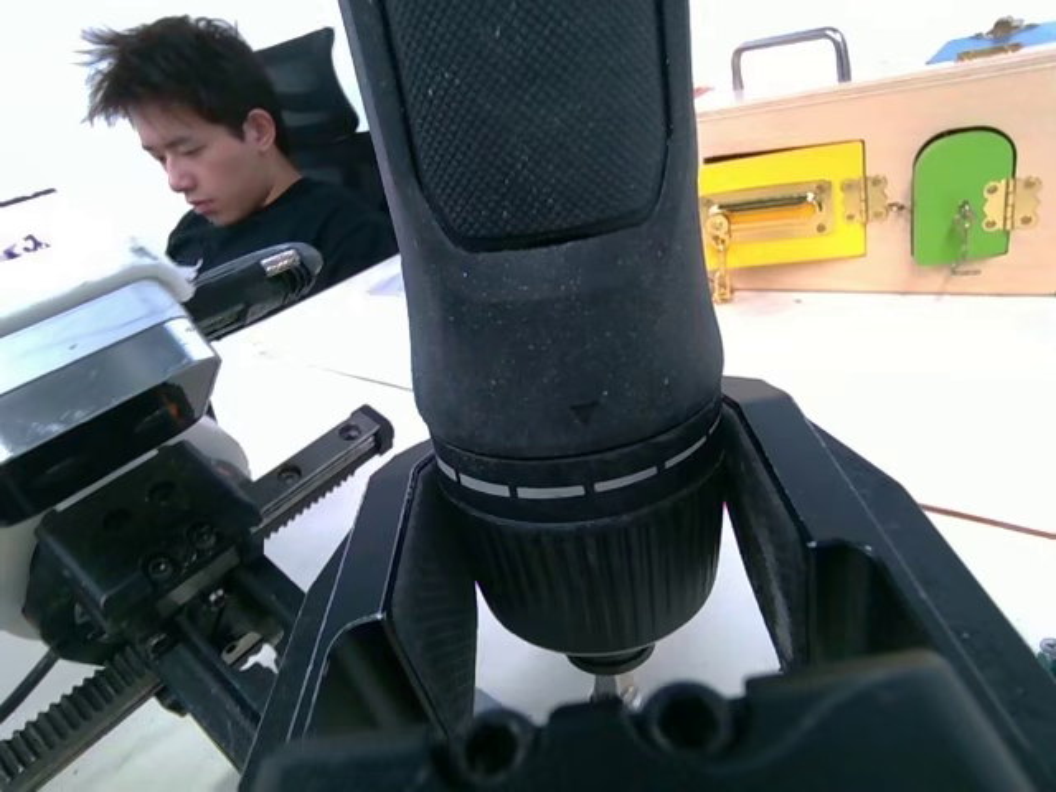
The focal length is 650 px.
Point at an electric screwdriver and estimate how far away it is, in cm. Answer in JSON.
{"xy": [533, 132], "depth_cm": 6.0}
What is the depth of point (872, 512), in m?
0.06
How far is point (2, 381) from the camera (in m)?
0.09
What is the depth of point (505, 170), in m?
0.06
